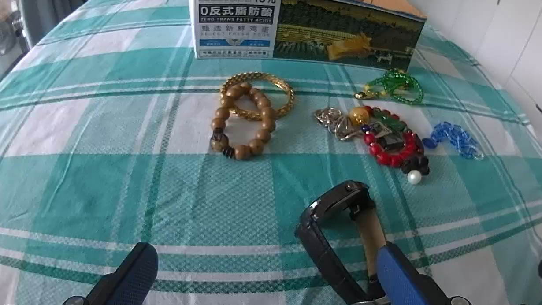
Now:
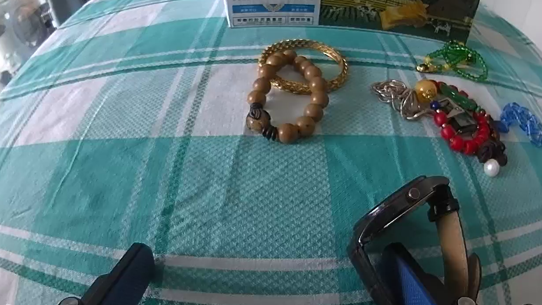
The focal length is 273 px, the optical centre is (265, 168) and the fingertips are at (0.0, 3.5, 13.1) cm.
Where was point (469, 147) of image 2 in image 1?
[394, 161]
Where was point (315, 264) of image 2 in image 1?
[264, 249]
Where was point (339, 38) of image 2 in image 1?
[289, 70]
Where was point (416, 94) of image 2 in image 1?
[350, 119]
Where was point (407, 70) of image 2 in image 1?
[346, 98]
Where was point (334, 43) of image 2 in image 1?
[284, 75]
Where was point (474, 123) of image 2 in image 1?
[402, 141]
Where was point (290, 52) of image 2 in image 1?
[246, 84]
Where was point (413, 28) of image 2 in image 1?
[358, 59]
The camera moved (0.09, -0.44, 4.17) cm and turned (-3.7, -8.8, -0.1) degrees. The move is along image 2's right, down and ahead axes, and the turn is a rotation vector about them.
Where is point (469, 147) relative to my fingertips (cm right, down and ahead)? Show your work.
In image 1: (394, 161)
Lens distortion: too large to triangulate
Depth ≈ 13.6 cm
Right of the camera ≈ 12.8 cm
Down from the camera ≈ -1.3 cm
From the fingertips = (right, down, depth) − fingertips = (12.8, -1.3, 13.6) − (0.0, 3.5, 13.1) = (12.8, -4.8, 0.5) cm
Between the fingers? no
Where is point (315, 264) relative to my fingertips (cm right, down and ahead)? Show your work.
In image 1: (264, 249)
Lens distortion: small
Corrected for the turn = (264, 249) rotated by (3.7, 8.8, 0.1) degrees = (306, 231)
Parallax in y = 231 − 264 = -33 px
Pixels from centre = 231 − 168 = 63 px
Depth = (focal length × move down − pixels from centre × move ahead) ÷ parallax = (273 × (-0.44) − 63 × 4.17) ÷ (-33) = (-120.12 − 262.71) ÷ (-33) = -382.83 ÷ (-33) = 11.6 cm
Right of the camera ≈ 2.3 cm
Down from the camera ≈ 4.3 cm
From the fingertips = (right, down, depth) − fingertips = (2.3, 4.3, 11.6) − (0.0, 3.5, 13.1) = (2.3, 0.8, -1.5) cm
Between the fingers? maybe
